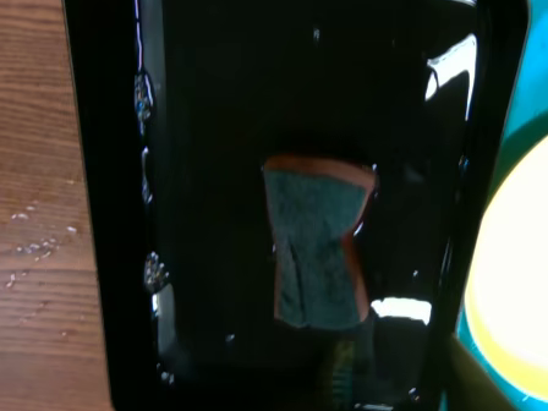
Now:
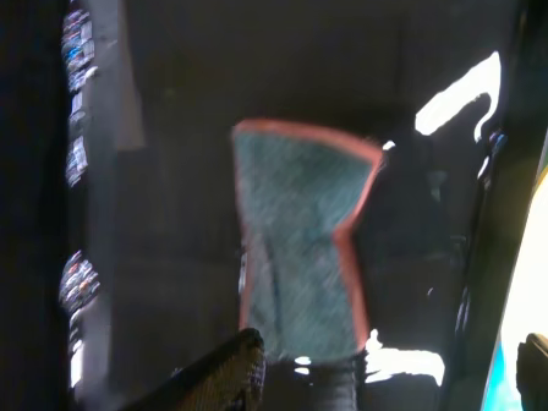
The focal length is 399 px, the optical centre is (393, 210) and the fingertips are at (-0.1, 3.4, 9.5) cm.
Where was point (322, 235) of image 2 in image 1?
[331, 242]
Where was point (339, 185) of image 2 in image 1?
[342, 207]
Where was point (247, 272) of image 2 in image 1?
[278, 267]
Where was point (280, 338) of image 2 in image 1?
[303, 314]
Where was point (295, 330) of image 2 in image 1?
[314, 309]
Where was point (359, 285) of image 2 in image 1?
[360, 273]
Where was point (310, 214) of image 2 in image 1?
[321, 229]
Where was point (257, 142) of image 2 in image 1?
[281, 178]
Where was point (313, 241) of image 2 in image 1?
[324, 247]
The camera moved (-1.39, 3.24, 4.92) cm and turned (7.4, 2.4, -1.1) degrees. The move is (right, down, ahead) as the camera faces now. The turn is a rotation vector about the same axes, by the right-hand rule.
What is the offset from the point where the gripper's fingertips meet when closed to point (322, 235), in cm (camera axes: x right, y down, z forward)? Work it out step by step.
In image 1: (331, 242)
Lens distortion: small
Without the rotation = (331, 242) rotated by (-7.4, -2.4, 1.1) degrees = (311, 294)
Parallax in y = 294 − 235 = 59 px
Pixels from centre = 294 − 210 = 84 px
Depth = (focal length × move down − pixels from centre × move ahead) / parallax = (399 × 3.24 − 84 × 4.92) / 59 = (1292.76 − 413.28) / 59 = 879.48 / 59 = 14.9 cm
Right of the camera = (x − centre x) × depth / focal length = (322 − 393) × 14.9 / 399 = -2.7 cm
Down from the camera = (y − centre y) × depth / focal length = (235 − 210) × 14.9 / 399 = 0.9 cm
From the fingertips = (right, down, depth) − fingertips = (-2.7, 0.9, 14.9) − (-0.1, 3.4, 9.5) = (-2.6, -2.5, 5.4) cm
Between the fingers? no
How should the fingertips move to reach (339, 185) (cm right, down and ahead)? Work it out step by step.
In image 1: (342, 207)
Lens distortion: small
Without the rotation = (342, 207) rotated by (-7.4, -2.4, 1.1) degrees = (324, 258)
Parallax in y = 258 − 185 = 73 px
Pixels from centre = 258 − 210 = 48 px
Depth = (focal length × move down − pixels from centre × move ahead) / parallax = (399 × 3.24 − 48 × 4.92) / 73 = (1292.76 − 236.16) / 73 = 1056.6 / 73 = 14.5 cm
Right of the camera = (x − centre x) × depth / focal length = (339 − 393) × 14.5 / 399 = -2.0 cm
Down from the camera = (y − centre y) × depth / focal length = (185 − 210) × 14.5 / 399 = -0.9 cm
From the fingertips = (right, down, depth) − fingertips = (-2.0, -0.9, 14.5) − (-0.1, 3.4, 9.5) = (-1.9, -4.3, 5.0) cm
Between the fingers? no
